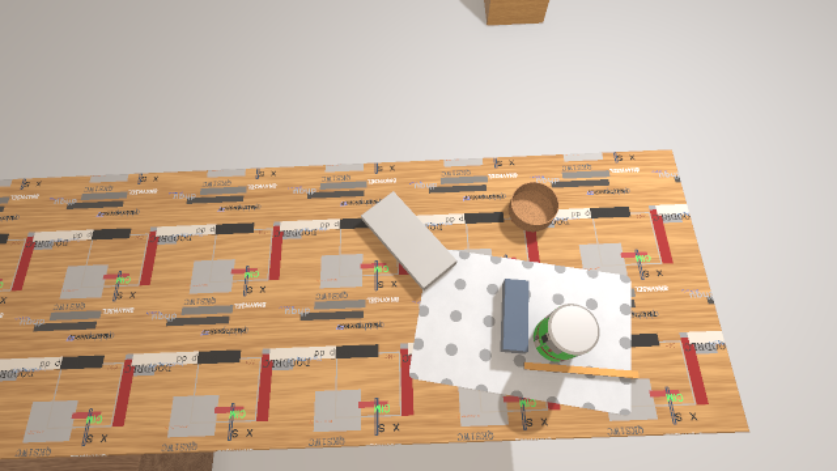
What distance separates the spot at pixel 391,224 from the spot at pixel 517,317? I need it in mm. 270
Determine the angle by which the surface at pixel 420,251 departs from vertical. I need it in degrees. 90
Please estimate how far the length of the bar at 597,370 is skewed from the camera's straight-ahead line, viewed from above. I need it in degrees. 81
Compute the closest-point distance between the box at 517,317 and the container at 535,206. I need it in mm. 102
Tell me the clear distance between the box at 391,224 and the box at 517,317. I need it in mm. 87
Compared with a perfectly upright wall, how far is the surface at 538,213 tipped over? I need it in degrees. 90
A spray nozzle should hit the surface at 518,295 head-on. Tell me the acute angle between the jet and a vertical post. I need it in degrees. 0
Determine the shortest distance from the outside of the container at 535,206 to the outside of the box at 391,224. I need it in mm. 133
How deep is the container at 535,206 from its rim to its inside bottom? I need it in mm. 31
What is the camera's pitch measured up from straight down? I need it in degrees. 21
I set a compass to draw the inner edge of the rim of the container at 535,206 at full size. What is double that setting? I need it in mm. 82
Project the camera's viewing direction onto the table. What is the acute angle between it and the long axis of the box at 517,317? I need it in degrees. 10
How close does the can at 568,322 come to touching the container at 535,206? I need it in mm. 157
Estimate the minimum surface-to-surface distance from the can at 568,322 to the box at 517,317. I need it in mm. 13
